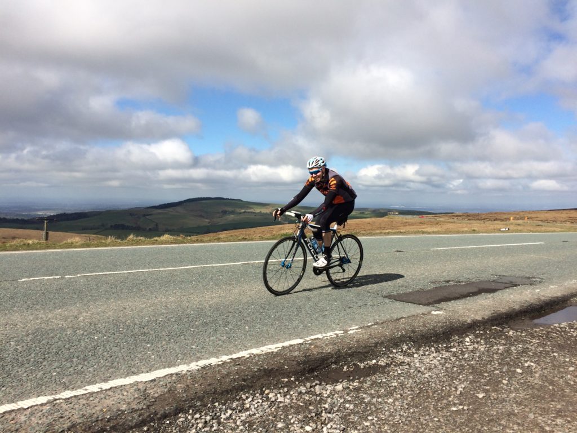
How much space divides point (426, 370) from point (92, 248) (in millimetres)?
11586

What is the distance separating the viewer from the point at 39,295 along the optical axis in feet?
20.2

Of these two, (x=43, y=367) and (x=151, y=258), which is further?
(x=151, y=258)

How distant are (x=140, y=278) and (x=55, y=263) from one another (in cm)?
312

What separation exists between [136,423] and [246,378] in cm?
99

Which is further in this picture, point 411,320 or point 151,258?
point 151,258

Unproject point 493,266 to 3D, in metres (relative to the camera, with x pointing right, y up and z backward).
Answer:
(5.17, -1.27, -9.60)

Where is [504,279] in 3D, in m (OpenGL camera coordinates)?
(4.57, -1.34, -8.09)

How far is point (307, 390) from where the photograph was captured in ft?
10.6

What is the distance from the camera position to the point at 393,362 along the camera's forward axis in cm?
383

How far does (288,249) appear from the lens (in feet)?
22.2

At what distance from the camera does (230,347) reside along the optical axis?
414 centimetres

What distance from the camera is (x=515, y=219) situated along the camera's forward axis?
37500 mm

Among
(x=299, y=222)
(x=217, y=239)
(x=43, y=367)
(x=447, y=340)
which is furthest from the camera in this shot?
(x=217, y=239)

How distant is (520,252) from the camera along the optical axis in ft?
41.1

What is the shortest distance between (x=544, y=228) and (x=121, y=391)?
30777 millimetres

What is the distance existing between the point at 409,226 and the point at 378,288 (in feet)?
85.6

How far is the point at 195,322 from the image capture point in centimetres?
496

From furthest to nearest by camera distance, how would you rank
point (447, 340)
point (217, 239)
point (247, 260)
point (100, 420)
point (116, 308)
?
point (217, 239)
point (247, 260)
point (116, 308)
point (447, 340)
point (100, 420)

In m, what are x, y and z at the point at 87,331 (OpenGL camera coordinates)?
(-2.42, -1.38, -4.58)

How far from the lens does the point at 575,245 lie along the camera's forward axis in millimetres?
15047

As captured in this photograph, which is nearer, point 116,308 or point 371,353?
point 371,353

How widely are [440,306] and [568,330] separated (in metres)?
1.59
